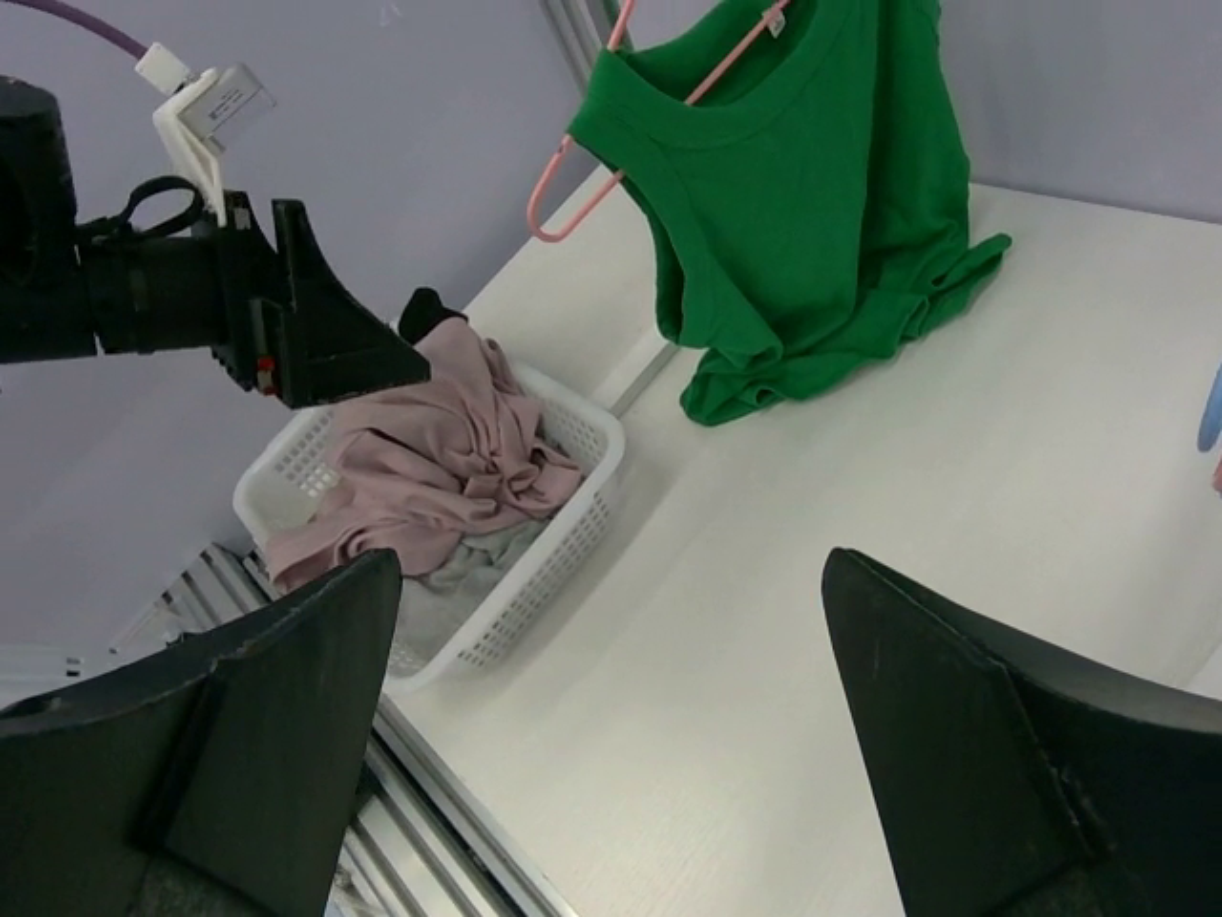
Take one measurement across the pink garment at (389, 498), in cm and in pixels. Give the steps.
Physical span ≈ 24.7 cm
Edge pixels: (278, 582), (527, 395)
Span in pixels = √((527 - 278)² + (582 - 395)²) = 311 px
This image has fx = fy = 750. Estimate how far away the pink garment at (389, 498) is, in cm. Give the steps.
Depth = focal length · physical span / span in pixels = 750 · 24.7 / 311 = 59.6 cm
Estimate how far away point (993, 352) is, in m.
0.601
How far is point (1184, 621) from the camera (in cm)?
45.2
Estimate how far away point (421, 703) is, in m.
0.633
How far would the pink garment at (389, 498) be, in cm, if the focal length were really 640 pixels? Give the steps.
Depth = focal length · physical span / span in pixels = 640 · 24.7 / 311 = 50.8 cm
